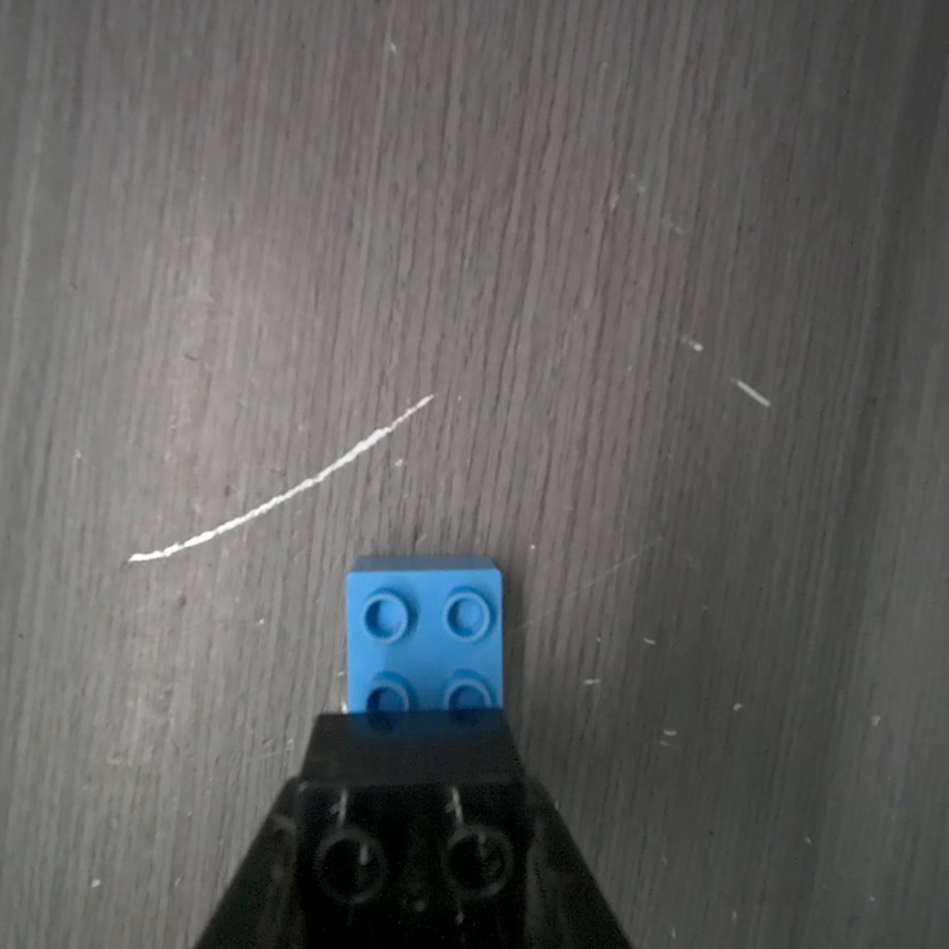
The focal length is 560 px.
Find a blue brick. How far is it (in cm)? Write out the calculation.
Position in the image: (423, 602)
Edge pixels: (347, 634), (502, 632)
Apparent span = sqrt((502 - 347)^2 + (634 - 632)^2) = 155 px
Real span: about 3.1 cm
Depth = focal length * real span / apparent span = 560 * 3.1 / 155 = 11.2 cm
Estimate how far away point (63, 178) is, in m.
0.13
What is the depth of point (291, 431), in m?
0.13
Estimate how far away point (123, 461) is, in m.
0.13
